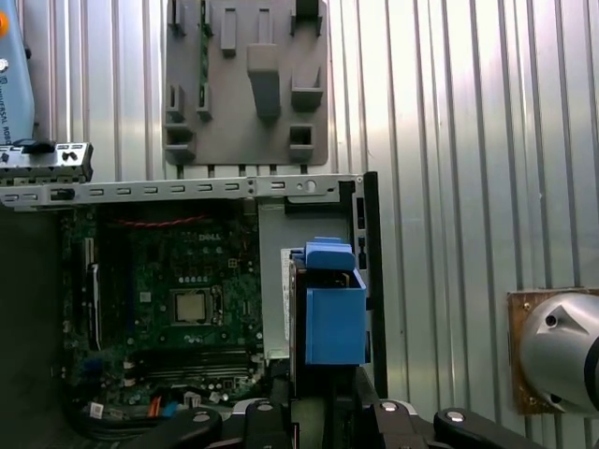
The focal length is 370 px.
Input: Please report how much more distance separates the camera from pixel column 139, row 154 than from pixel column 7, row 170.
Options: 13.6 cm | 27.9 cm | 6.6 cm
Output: 13.6 cm
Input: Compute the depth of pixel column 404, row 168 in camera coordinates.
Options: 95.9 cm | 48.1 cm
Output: 48.1 cm
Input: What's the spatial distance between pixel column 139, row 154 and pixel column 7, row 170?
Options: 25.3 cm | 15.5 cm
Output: 15.5 cm
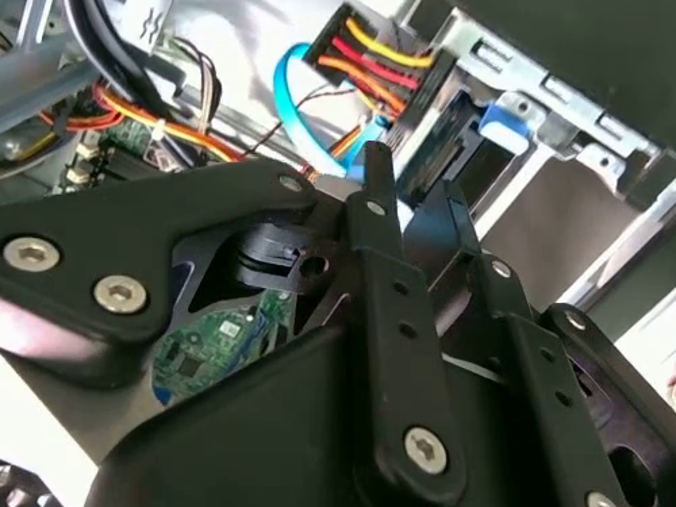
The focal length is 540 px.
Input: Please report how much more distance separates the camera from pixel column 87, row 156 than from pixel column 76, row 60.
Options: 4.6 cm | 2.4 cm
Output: 4.6 cm
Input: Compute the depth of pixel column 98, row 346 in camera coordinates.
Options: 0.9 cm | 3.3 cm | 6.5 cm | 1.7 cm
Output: 6.5 cm
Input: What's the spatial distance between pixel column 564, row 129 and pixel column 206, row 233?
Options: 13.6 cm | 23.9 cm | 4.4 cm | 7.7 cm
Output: 13.6 cm
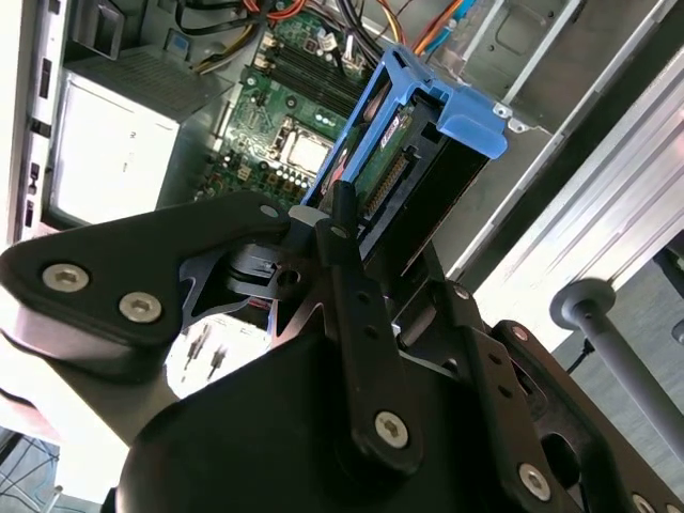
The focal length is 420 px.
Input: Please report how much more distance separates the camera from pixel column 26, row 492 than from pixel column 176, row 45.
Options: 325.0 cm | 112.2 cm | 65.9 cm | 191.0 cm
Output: 191.0 cm
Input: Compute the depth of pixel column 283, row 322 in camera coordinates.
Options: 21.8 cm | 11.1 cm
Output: 11.1 cm
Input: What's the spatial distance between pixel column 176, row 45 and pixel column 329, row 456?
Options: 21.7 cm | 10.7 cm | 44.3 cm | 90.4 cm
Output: 44.3 cm
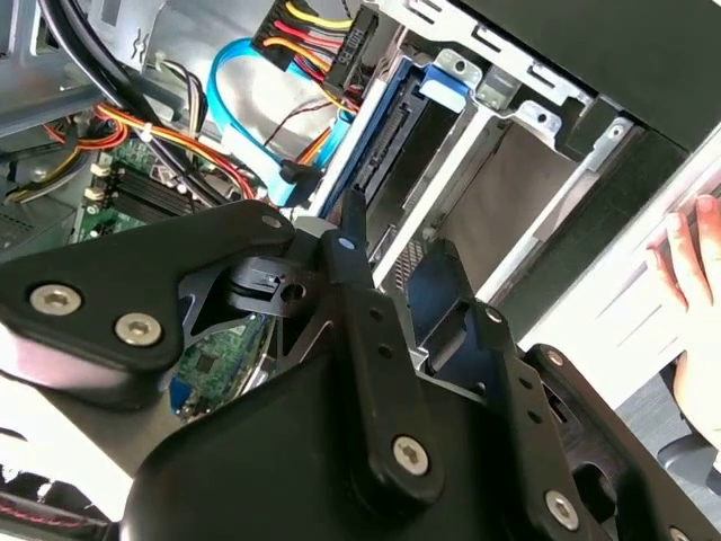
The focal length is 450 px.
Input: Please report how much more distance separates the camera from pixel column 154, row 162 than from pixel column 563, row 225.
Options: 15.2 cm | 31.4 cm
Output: 15.2 cm
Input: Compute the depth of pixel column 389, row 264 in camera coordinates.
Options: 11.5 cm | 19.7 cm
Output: 19.7 cm
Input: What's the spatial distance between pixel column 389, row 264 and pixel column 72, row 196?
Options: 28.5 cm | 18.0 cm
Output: 28.5 cm
